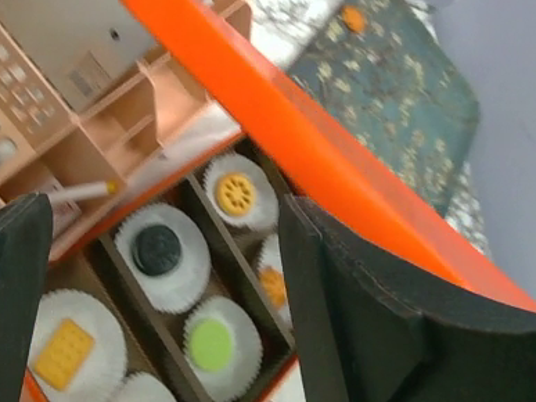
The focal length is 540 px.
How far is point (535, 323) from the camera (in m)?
0.065
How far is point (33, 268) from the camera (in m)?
0.131
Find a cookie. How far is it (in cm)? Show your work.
Position in the image: (155, 248)
Opposite edges: (156, 225), (156, 276)
Size in pixels = 276 - 225 = 51 px
Physical size: about 4.5 cm
Distance = focal length * physical size / size in pixels = 540 * 4.5 / 51 = 47.6 cm
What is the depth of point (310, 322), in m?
0.114
